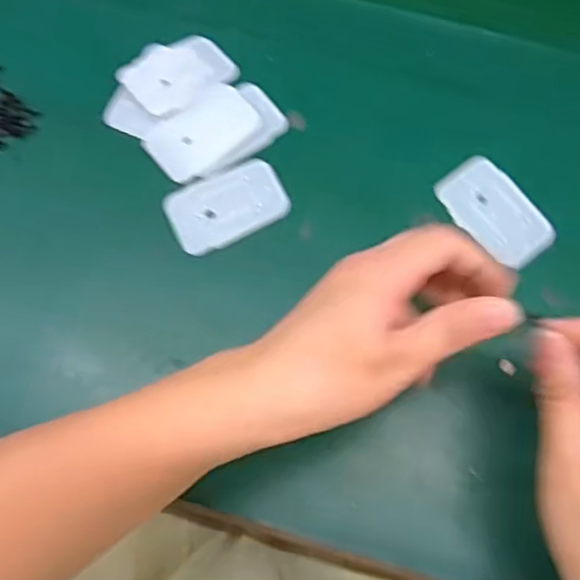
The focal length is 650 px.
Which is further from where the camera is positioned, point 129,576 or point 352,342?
point 129,576

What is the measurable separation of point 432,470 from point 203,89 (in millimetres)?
275

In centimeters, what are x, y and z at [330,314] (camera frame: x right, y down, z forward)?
(1.7, 1.0, 26.3)

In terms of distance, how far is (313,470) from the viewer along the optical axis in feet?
1.251

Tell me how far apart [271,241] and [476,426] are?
0.161m

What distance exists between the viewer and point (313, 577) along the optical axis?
45.5 cm

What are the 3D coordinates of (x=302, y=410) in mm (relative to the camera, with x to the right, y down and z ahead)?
(6, 46, 259)

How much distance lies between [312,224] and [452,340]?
6.48 inches

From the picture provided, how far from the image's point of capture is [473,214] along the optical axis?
393 mm

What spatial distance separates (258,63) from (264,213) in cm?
11.4

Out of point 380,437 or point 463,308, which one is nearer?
point 463,308

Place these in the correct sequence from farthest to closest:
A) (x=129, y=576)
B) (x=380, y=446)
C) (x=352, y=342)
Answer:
(x=129, y=576)
(x=380, y=446)
(x=352, y=342)

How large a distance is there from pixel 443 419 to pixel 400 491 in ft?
0.151

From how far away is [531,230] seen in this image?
38.4 centimetres

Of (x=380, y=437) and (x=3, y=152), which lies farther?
(x=3, y=152)

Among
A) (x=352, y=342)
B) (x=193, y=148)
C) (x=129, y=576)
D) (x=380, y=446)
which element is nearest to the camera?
(x=352, y=342)

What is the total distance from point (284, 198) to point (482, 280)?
0.159 metres

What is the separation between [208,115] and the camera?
1.377 feet

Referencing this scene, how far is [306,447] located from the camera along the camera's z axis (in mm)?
382

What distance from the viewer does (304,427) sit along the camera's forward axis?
10.31 inches

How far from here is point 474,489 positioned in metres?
0.354

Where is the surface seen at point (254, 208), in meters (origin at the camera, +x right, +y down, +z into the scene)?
(-0.021, -0.051, 0.406)

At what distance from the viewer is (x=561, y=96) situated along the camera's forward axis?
0.459 metres
